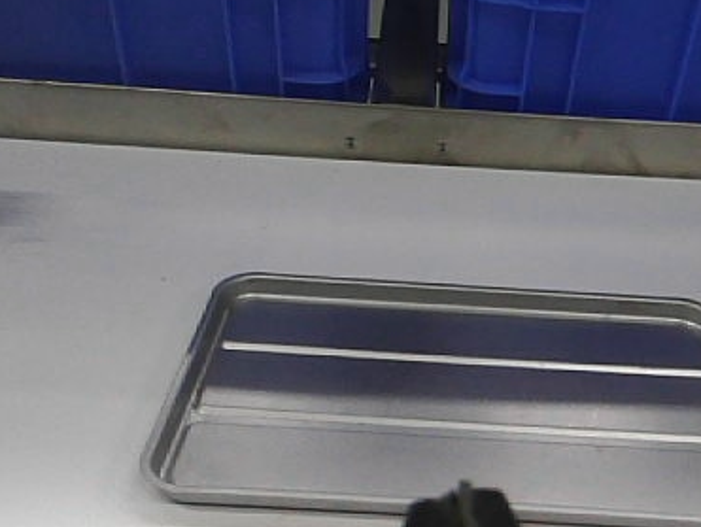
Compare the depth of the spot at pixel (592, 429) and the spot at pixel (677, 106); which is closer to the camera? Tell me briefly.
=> The spot at pixel (592, 429) is in front.
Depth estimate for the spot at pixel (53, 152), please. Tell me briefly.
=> Depth: 58.7cm.
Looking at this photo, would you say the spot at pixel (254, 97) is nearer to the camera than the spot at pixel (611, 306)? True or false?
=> false
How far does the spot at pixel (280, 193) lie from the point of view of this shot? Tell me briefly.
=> About 54.6cm from the camera.
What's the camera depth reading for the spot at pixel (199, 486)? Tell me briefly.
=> It's about 33.8cm away.
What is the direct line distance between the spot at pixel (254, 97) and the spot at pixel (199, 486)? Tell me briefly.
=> Just about 29.9cm.
